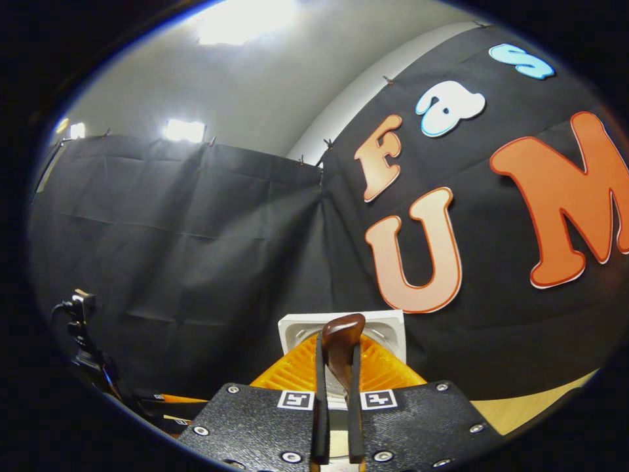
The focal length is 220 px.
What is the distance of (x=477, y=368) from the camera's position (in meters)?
0.19

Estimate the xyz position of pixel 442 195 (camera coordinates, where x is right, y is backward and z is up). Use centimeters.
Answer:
(21.5, -30.2, 8.1)

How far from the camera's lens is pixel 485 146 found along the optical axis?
0.781 feet

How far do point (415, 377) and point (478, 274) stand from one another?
25.2cm

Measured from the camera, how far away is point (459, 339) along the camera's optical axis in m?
0.23

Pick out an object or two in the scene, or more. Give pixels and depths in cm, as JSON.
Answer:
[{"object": "wooden spoon", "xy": [341, 347], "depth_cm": 10.6}]

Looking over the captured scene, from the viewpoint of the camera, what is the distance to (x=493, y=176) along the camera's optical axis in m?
0.23

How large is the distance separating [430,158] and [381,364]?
392 mm

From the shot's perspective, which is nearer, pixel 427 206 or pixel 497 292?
pixel 497 292

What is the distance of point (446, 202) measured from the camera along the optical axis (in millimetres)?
294

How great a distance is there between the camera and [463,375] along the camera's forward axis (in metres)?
0.20

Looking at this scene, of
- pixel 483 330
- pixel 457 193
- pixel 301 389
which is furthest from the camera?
pixel 457 193

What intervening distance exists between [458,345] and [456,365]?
4.3 cm

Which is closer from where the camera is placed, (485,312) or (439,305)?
(485,312)

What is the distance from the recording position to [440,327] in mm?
259

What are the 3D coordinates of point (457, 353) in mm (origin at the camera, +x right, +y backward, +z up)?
(219, -223, -212)

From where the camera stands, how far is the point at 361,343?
11.3 cm

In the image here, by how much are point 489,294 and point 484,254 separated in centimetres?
6.9
